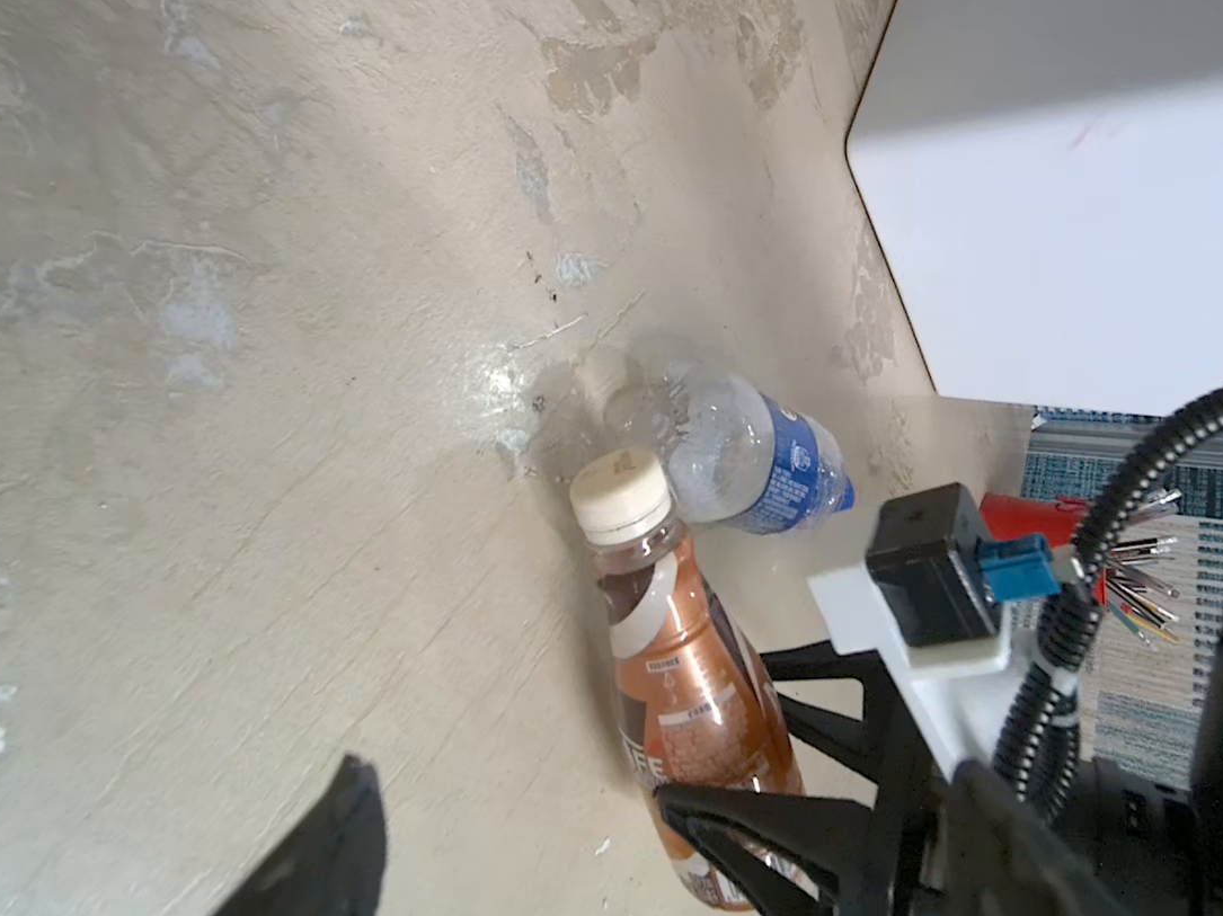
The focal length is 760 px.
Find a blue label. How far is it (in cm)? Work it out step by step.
Location: (791, 495)
Opposite edges: (768, 533), (804, 418)
Apparent size = √((804 - 768)² + (533 - 418)²) = 121 px
True size ≈ 4.9 cm
Distance from the camera = focal length · true size / apparent size = 760 · 4.9 / 121 = 30.8 cm
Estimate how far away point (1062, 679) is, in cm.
19.6
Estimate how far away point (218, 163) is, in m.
0.191
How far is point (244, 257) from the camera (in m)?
0.196
